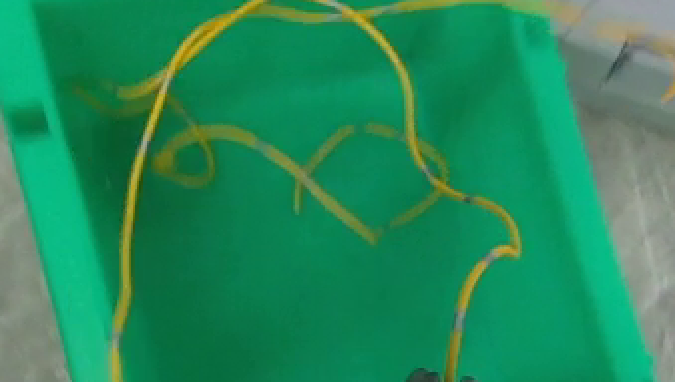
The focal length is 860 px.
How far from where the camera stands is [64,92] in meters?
0.204

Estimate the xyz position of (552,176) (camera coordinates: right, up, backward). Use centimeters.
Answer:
(5.0, 0.4, -19.8)

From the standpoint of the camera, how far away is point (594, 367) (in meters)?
0.195

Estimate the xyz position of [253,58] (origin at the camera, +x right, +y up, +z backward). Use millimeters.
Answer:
(-21, 35, -246)

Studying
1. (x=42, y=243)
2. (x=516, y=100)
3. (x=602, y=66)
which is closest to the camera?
(x=42, y=243)

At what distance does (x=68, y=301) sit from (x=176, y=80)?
91 mm

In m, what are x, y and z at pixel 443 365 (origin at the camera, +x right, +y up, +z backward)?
(0.033, -0.053, -0.259)

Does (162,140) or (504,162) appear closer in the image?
(504,162)

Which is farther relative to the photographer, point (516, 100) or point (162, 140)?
point (162, 140)

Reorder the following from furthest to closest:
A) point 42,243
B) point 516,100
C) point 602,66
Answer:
point 602,66 → point 516,100 → point 42,243

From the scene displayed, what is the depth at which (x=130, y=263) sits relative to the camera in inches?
9.93

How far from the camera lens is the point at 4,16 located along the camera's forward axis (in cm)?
18.6

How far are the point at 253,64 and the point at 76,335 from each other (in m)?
0.102

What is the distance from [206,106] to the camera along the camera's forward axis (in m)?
0.265

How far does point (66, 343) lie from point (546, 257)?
0.110m

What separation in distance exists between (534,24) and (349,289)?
0.100m

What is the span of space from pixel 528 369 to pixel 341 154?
0.087 meters

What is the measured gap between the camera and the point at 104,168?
0.801 ft

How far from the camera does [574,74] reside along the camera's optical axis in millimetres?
261

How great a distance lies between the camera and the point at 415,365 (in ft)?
0.850

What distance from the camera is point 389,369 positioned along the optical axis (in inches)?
10.13

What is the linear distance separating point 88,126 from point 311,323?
0.081m

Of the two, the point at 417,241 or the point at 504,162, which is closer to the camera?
the point at 504,162
